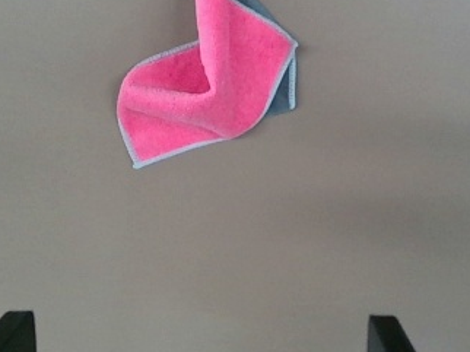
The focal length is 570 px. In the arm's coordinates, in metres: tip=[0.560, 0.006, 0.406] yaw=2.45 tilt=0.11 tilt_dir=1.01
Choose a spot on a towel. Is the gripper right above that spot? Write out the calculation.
Towel: at (197, 95)
Spot straight below the gripper: (223, 96)
Offset right in the picture ~ -0.024 m
Offset up in the picture ~ -0.001 m
Picture right, in the arm's axes = (cos(yaw), sin(yaw)) = (cos(2.45), sin(2.45)) = (-0.770, 0.638)
Picture up, in the arm's axes = (-sin(yaw), cos(yaw)) = (-0.638, -0.770)
Move = offset right * picture right + offset up * picture up = -0.024 * (-0.770, 0.638) + (-0.001) * (-0.638, -0.770) = (0.019, -0.015) m
Goal = tip + move = (0.560, 0.006) + (0.019, -0.015) = (0.579, -0.009) m
Distance to move = sqrt(0.019**2 + (-0.015)**2) = 0.024 m
Lined up (within 0.02 m)? 0.024 >= 0.02, so no
